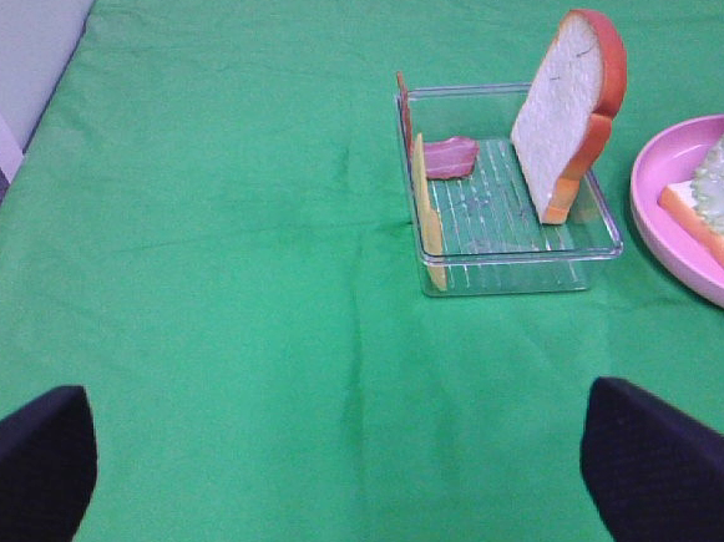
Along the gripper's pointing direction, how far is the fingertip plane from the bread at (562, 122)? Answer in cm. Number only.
35

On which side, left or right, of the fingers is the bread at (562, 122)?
right

